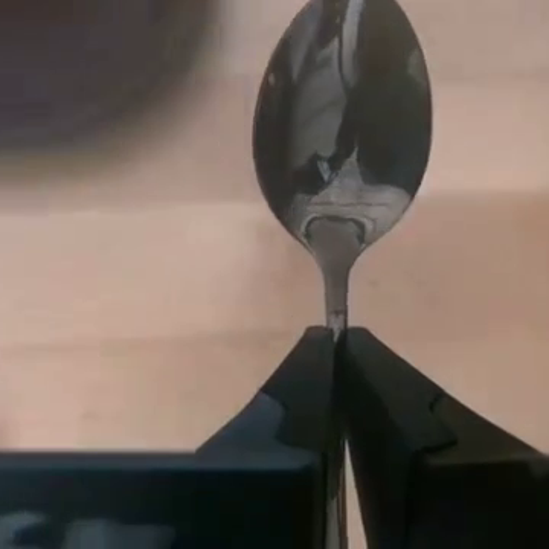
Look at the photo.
**Let me know the depth of the spoon located at x=339, y=107. [inches] Digits only.**
4.1

**The gripper should point straight at the spoon located at x=339, y=107. How far must it move in each in-plane direction, in inches? Digits only. Positive means right and down.**
0.0, -2.0

